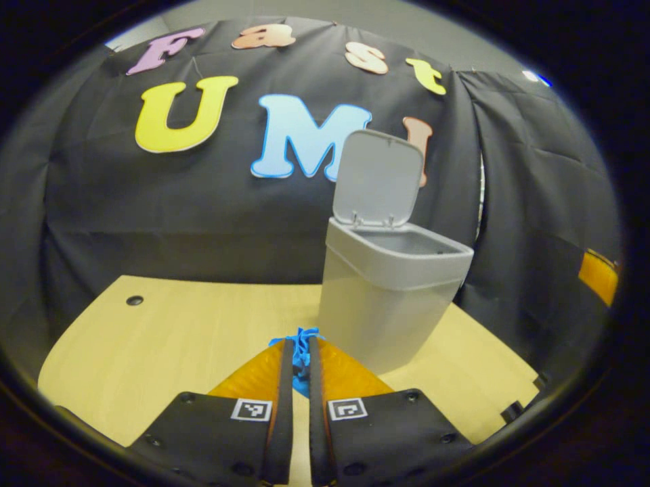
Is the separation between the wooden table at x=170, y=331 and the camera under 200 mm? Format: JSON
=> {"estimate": false}
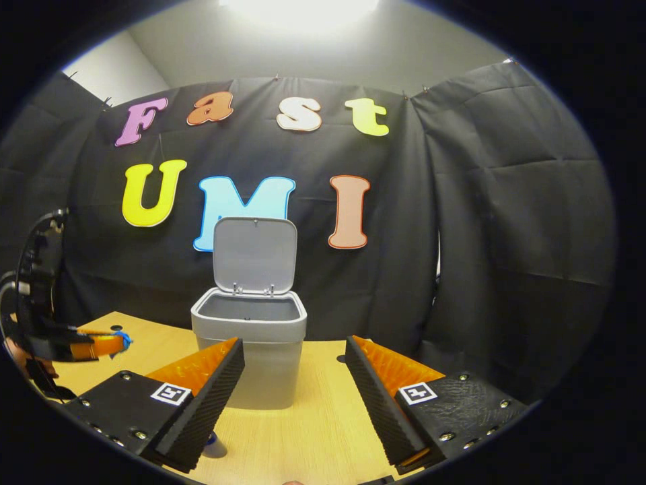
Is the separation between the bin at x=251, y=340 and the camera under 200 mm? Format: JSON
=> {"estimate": false}
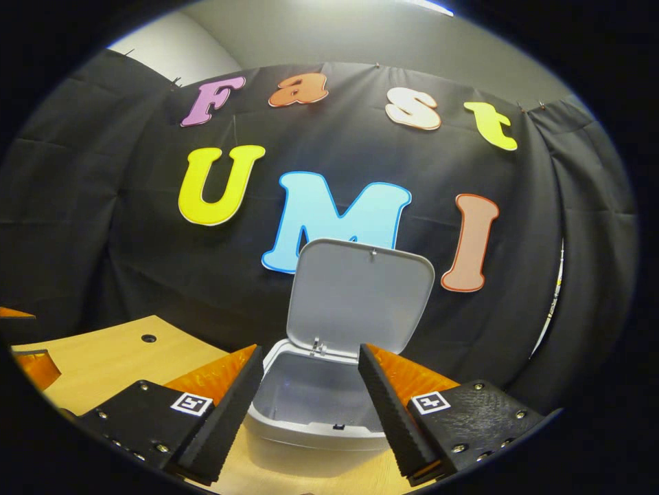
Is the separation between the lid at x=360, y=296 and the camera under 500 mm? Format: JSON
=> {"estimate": true}
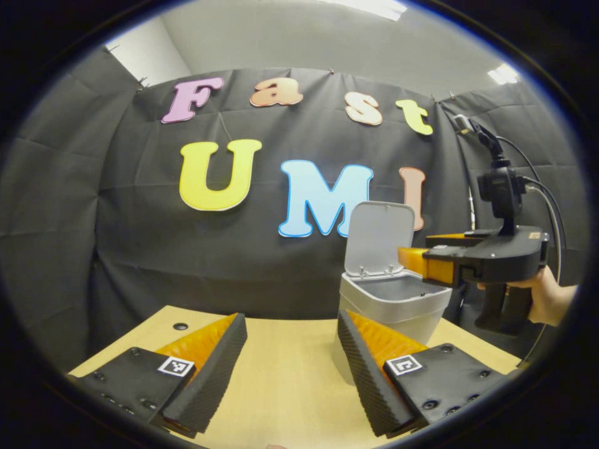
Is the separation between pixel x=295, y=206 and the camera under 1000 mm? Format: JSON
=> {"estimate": true}
